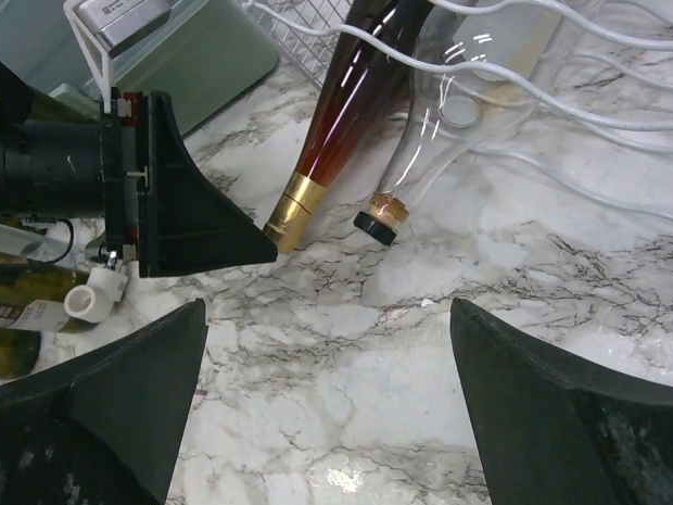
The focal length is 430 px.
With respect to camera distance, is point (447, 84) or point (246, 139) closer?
point (447, 84)

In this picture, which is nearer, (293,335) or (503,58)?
(503,58)

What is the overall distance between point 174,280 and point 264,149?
167mm

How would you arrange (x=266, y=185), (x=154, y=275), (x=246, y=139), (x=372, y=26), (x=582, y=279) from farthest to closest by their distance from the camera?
(x=246, y=139) → (x=266, y=185) → (x=372, y=26) → (x=582, y=279) → (x=154, y=275)

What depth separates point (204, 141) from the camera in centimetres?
48.5

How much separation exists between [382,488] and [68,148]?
0.934 ft

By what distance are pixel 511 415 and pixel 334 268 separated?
263 mm

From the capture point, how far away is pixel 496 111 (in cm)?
30.4

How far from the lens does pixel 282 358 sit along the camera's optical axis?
0.355 metres

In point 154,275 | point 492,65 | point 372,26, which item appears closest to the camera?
point 492,65

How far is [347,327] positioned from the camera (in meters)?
0.331

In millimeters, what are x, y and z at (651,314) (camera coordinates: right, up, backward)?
(178, -35, -234)

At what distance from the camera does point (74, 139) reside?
234 millimetres

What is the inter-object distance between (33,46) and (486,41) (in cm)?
37.9

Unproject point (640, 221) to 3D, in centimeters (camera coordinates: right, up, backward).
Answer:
(18.2, 1.9, -24.9)

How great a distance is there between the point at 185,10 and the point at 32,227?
16.85 inches

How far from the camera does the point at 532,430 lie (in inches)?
3.24

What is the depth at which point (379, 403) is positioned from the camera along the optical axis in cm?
30.2

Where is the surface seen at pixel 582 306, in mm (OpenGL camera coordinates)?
(149, -33, -253)

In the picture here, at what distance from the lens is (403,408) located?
0.960ft

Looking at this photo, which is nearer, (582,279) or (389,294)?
(582,279)

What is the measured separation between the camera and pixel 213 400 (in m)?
0.381

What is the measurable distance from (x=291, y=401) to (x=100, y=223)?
382mm
